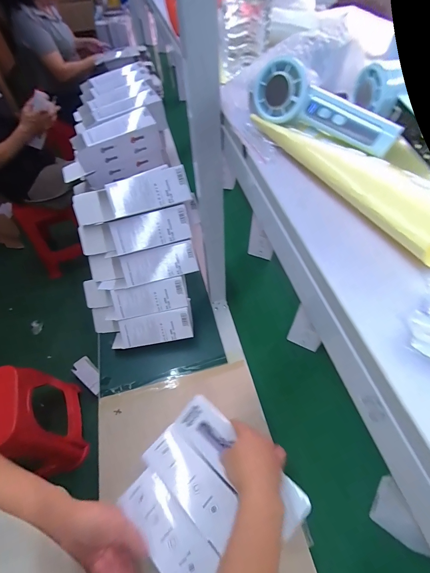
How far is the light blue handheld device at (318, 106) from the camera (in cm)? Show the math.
Edges: (257, 74), (383, 157)
True size ≈ 15.0 cm
Size in pixels = √((383 − 257)² + (157 − 74)²) = 151 px
Focal length ≈ 280 px
Distance = focal length × true size ÷ size in pixels = 280 × 15.0 ÷ 151 = 27.8 cm
